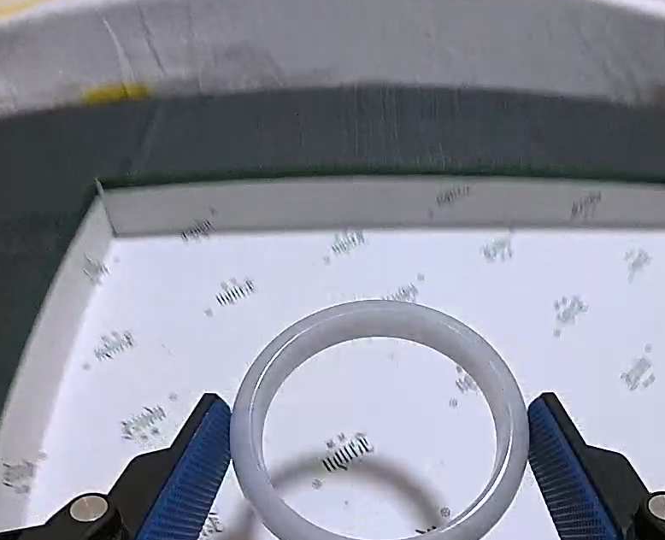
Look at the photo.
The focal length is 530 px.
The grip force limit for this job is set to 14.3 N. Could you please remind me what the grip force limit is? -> 14.3 N
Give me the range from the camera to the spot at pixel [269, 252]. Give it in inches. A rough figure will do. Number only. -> 10
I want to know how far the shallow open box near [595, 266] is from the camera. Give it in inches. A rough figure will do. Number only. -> 9
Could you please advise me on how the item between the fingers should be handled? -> Grip it gently but securely, since its smooth surface could slip.
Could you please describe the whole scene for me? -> A pale, glossy ring is held between two black gripper fingers with blue ribbed pads. Below it is a shallow white box lined with a repeating pattern of small greenish-grey printed marks. Beyond the box there is a dark surface and a lighter grey area with a bit of yellow.
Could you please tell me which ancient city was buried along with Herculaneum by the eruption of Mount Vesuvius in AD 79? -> It was the Roman city of Pompeii.
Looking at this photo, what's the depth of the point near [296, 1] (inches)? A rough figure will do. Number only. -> 16
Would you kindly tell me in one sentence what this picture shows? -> A gripper is holding a smooth, whitish ring above a shallow box with a printed white interior.
